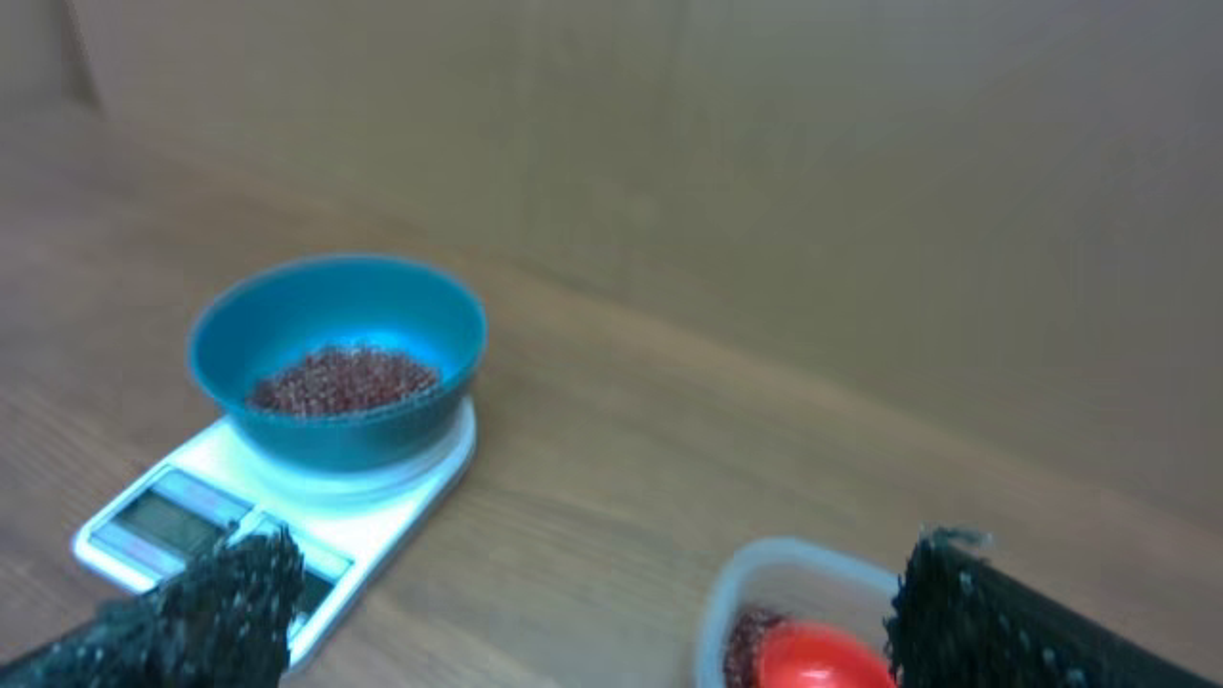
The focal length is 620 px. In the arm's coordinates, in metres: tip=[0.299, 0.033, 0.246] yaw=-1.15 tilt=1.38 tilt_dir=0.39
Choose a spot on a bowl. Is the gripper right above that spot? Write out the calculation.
Bowl: pixel (385, 302)
Going straight down, the gripper lands: below the image
Error right in the image ≈ -0.138 m
Error up in the image ≈ 0.327 m
Image right, in the arm's axes = (cos(yaw), sin(yaw)) = (cos(-1.15), sin(-1.15)) = (0.408, -0.913)
Image up, in the arm's axes = (-sin(yaw), cos(yaw)) = (0.913, 0.408)
Move = error right × image right + error up × image up = -0.138 × (0.408, -0.913) + 0.327 × (0.913, 0.408) = (0.242, 0.259) m
Target = tip + move = (0.299, 0.033) + (0.242, 0.259) = (0.541, 0.292) m
Length of the move = √(0.242² + 0.259²) = 0.354 m
Lined up (within 0.02 m)? 0.354 ≥ 0.02, so no
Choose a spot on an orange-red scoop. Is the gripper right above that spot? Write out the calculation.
Orange-red scoop: pixel (813, 658)
Going straight down, the gripper lands: below the image
Error right in the image ≈ 0.142 m
Error up in the image ≈ 0.107 m
Image right, in the arm's axes = (cos(yaw), sin(yaw)) = (cos(-1.15), sin(-1.15)) = (0.408, -0.913)
Image up, in the arm's axes = (-sin(yaw), cos(yaw)) = (0.913, 0.408)
Move = error right × image right + error up × image up = 0.142 × (0.408, -0.913) + 0.107 × (0.913, 0.408) = (0.156, -0.086) m
Target = tip + move = (0.299, 0.033) + (0.156, -0.086) = (0.455, -0.053) m
Length of the move = √(0.156² + (-0.086)²) = 0.178 m
Lined up (within 0.02 m)? 0.178 ≥ 0.02, so no
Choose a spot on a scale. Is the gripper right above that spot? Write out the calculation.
Scale: pixel (350, 515)
Going straight down, the gripper lands: below the image
Error right in the image ≈ -0.116 m
Error up in the image ≈ 0.179 m
Image right, in the arm's axes = (cos(yaw), sin(yaw)) = (cos(-1.15), sin(-1.15)) = (0.408, -0.913)
Image up, in the arm's axes = (-sin(yaw), cos(yaw)) = (0.913, 0.408)
Move = error right × image right + error up × image up = -0.116 × (0.408, -0.913) + 0.179 × (0.913, 0.408) = (0.116, 0.179) m
Target = tip + move = (0.299, 0.033) + (0.116, 0.179) = (0.415, 0.212) m
Length of the move = √(0.116² + 0.179²) = 0.213 m
Lined up (within 0.02 m)? 0.213 ≥ 0.02, so no
